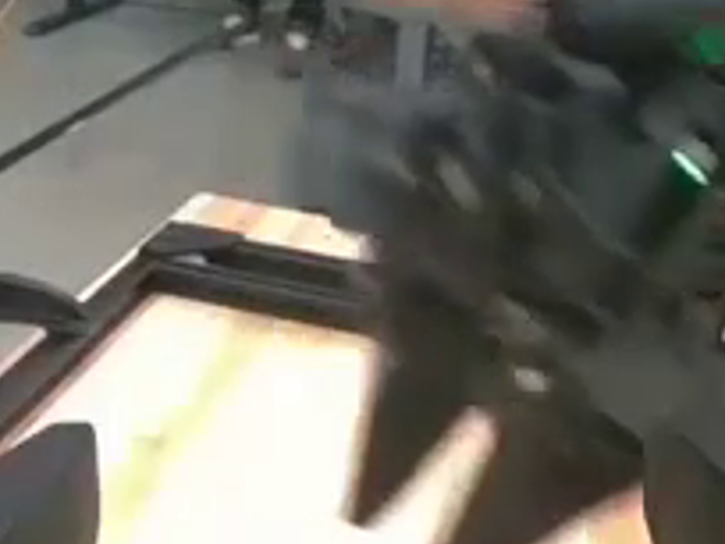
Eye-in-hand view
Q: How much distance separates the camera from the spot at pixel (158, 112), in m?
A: It's about 3.875 meters away.
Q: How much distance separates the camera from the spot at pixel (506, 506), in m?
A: It's about 0.299 meters away.
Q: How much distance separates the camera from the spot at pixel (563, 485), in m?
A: It's about 0.293 meters away.
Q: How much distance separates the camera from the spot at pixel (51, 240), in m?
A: It's about 2.897 meters away.
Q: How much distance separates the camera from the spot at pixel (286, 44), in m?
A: It's about 4.697 meters away.
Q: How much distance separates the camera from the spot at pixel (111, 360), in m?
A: It's about 0.727 meters away.
